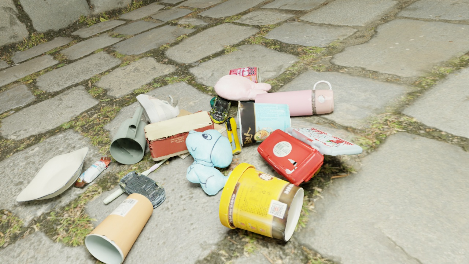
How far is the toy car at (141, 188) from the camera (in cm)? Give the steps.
Edges: (122, 177), (164, 200)
Real size across the view ≈ 10.5 cm
Apparent size = √((164 − 122)² + (200 − 177)²) = 48 px
Focal length ≈ 340 px
Distance from the camera = focal length × real size / apparent size = 340 × 10.5 / 48 = 74.4 cm
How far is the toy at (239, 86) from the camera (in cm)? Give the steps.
Edges: (218, 79), (266, 93)
Real size across the view ≈ 14.3 cm
Apparent size = √((266 − 218)² + (93 − 79)²) = 50 px
Distance from the camera = focal length × real size / apparent size = 340 × 14.3 / 50 = 97.2 cm
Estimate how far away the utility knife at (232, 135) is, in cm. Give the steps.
Edges: (229, 117), (236, 154)
Real size across the view ≈ 9.6 cm
Apparent size = √((236 − 229)² + (154 − 117)²) = 38 px
Distance from the camera = focal length × real size / apparent size = 340 × 9.6 / 38 = 85.9 cm
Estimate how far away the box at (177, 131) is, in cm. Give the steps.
Edges: (147, 143), (213, 125)
Real size across the view ≈ 17.0 cm
Apparent size = √((213 − 147)² + (143 − 125)²) = 68 px
Distance from the camera = focal length × real size / apparent size = 340 × 17.0 / 68 = 85.0 cm
